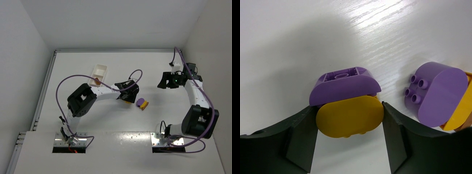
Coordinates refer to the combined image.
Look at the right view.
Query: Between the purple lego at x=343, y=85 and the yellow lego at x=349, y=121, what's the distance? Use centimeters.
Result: 3.3 centimetres
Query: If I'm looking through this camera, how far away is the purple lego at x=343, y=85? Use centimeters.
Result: 11.6 centimetres.
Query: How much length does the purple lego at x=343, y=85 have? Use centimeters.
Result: Maybe 5.4 centimetres.
